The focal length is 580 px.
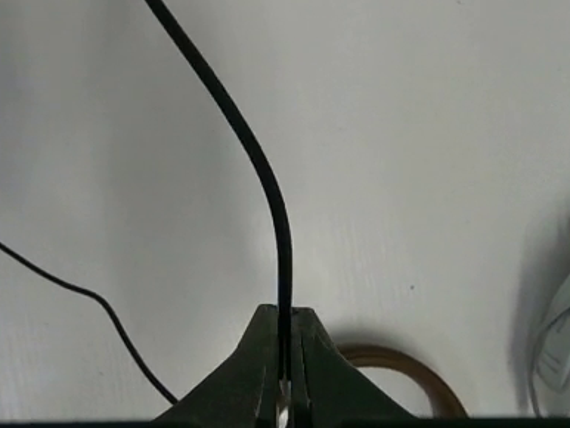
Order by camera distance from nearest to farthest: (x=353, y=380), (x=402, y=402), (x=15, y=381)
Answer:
(x=353, y=380)
(x=15, y=381)
(x=402, y=402)

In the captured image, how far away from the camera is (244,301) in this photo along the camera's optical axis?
36.6cm

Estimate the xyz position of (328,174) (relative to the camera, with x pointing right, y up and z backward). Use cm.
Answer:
(2.8, 2.5, -37.3)

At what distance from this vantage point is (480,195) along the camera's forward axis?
38.5 centimetres

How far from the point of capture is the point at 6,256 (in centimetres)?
35.1

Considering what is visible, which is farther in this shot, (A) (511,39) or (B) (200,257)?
(A) (511,39)

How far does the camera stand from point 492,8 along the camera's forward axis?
15.29 inches

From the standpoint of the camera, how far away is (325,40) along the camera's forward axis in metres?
0.38

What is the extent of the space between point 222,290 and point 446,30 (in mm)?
224

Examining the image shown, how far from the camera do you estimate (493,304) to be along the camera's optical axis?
1.260ft

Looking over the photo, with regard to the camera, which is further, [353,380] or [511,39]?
[511,39]

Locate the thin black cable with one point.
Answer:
(234,112)

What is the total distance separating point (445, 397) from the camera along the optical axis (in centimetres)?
35.0

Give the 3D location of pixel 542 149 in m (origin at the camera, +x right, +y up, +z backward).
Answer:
(0.175, 0.043, -0.390)

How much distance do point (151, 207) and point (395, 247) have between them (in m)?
0.16

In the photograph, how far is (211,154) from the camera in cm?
36.5

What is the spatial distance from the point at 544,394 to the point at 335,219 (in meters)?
0.17

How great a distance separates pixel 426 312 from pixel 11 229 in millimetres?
265
